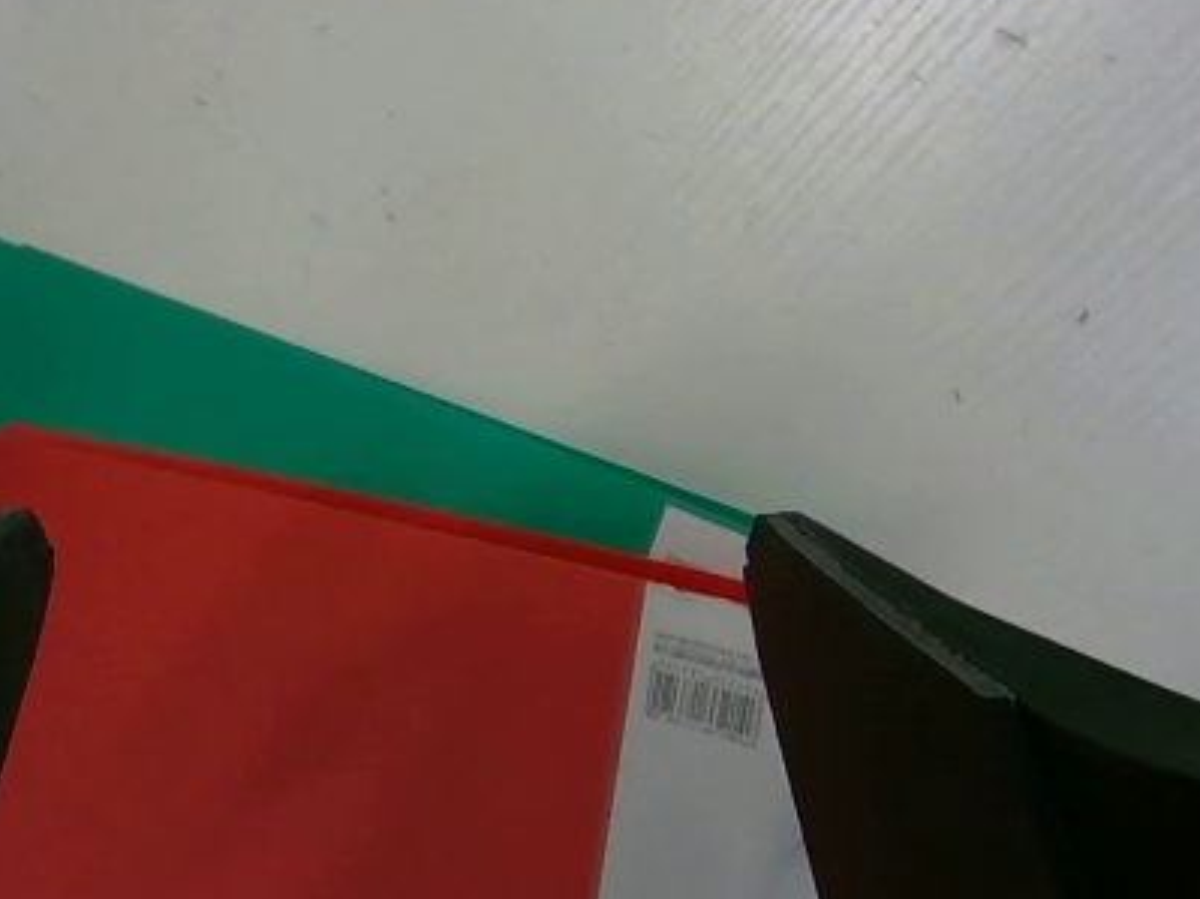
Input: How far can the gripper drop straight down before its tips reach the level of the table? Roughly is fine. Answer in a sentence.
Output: The fingertips are 6 inches off the table.
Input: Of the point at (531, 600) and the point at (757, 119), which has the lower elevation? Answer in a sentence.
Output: Of the point at (531, 600) and the point at (757, 119), the point at (757, 119) is lower.
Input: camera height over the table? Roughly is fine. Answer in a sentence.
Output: The lens's height over the table is 11 inches.
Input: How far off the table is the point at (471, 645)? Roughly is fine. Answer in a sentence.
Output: The point at (471, 645) is 1 inch above the table.
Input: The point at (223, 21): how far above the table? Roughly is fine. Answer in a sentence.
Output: Measured up from the table, the point at (223, 21) is at 0 inches.
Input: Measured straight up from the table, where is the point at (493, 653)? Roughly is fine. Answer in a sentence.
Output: Relative to the table, the height of the point at (493, 653) is 1 inch.
